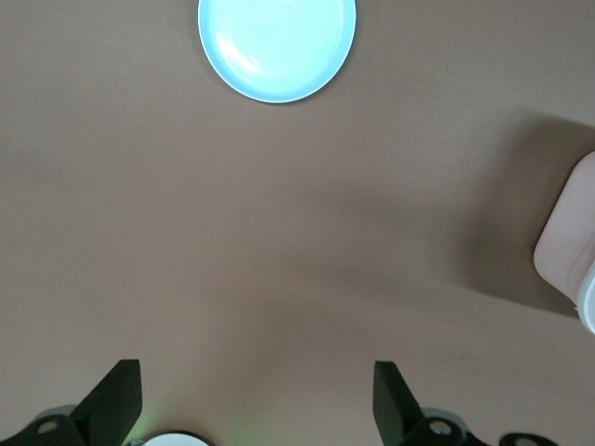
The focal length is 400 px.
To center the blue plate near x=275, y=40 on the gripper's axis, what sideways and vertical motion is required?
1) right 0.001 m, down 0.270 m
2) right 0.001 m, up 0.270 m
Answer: 2
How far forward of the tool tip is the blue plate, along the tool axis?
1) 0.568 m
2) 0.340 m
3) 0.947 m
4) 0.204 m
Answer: 2
